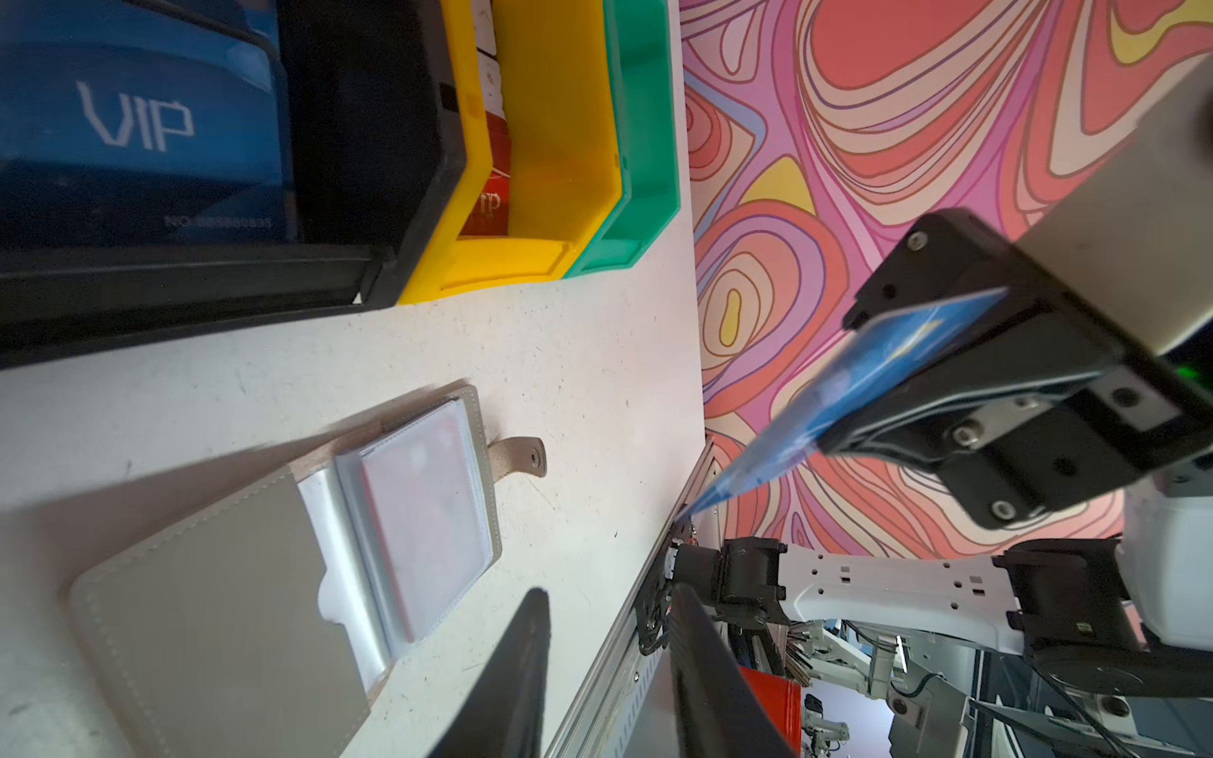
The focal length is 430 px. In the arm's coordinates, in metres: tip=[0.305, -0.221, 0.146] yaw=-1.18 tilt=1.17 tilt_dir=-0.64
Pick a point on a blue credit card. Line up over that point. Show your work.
Blue credit card: at (899, 340)
Spot straight below the gripper: (277, 534)
Error right in the image ≈ 0.020 m
Error up in the image ≈ 0.058 m
Image right, in the arm's axes = (cos(yaw), sin(yaw)) = (cos(-1.18), sin(-1.18)) = (0.381, -0.925)
Image up, in the arm's axes = (-sin(yaw), cos(yaw)) = (0.925, 0.381)
Move = error right × image right + error up × image up = 0.020 × (0.381, -0.925) + 0.058 × (0.925, 0.381) = (0.061, 0.004) m
New position = tip + move = (0.305, -0.221) + (0.061, 0.004) = (0.366, -0.217) m
Length of the move = √(0.061² + 0.004²) = 0.061 m
Lined up before the move (within 0.02 m)? 0.061 ≥ 0.02, so no
